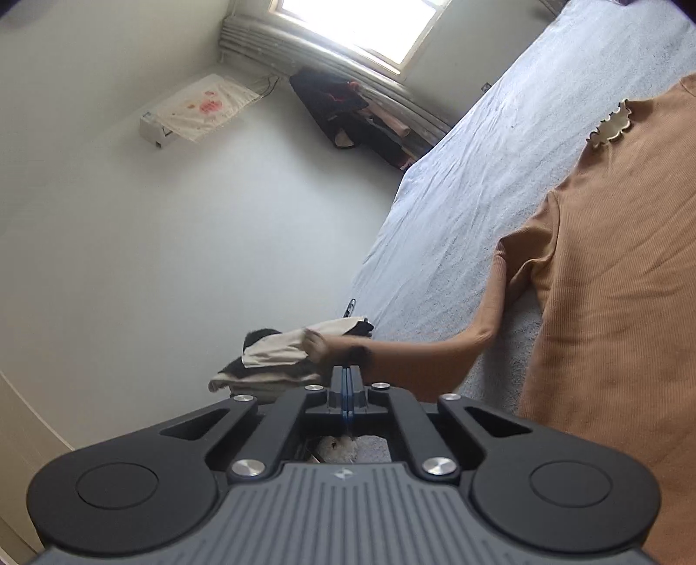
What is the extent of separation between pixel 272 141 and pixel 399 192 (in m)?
1.20

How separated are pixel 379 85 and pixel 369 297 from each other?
6.568ft

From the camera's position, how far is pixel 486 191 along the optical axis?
611 mm

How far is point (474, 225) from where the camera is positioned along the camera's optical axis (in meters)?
0.58

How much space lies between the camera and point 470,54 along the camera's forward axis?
175.6 cm

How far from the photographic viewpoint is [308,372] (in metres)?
0.65

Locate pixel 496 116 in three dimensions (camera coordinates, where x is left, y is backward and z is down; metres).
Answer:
(-0.489, -0.835, -0.566)

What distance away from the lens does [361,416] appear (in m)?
0.10

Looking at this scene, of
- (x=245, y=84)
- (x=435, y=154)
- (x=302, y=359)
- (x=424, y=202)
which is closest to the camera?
(x=302, y=359)

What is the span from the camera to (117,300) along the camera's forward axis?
1.44 m

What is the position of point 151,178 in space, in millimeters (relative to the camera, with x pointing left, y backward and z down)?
(1245, -1733, -750)

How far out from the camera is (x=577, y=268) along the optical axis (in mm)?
258

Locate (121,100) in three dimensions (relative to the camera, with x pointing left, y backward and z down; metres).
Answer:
(1.633, -1.626, -1.420)

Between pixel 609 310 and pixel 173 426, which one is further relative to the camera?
pixel 609 310

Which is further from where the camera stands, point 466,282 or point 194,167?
point 194,167

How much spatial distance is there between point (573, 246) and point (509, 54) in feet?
7.66

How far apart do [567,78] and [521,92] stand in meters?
0.28

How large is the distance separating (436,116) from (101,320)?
2.67 meters

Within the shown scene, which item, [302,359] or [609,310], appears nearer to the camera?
[609,310]

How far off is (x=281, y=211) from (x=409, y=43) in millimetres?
1718

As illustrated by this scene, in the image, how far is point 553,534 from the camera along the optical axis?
3.3 cm

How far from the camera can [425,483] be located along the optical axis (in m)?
0.05

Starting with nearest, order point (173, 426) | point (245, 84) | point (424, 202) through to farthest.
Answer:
point (173, 426) < point (424, 202) < point (245, 84)
